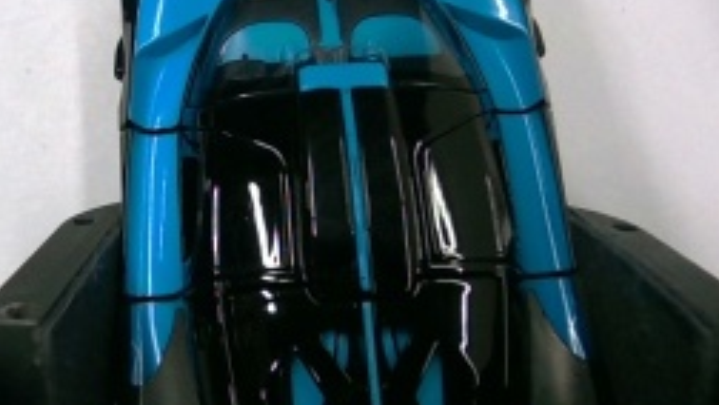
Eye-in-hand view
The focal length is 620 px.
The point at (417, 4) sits nine centimetres from the camera.
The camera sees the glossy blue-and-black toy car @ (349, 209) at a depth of seven centimetres.
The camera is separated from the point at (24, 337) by six centimetres.
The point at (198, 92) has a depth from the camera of eight centimetres.
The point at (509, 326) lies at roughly seven centimetres from the camera.
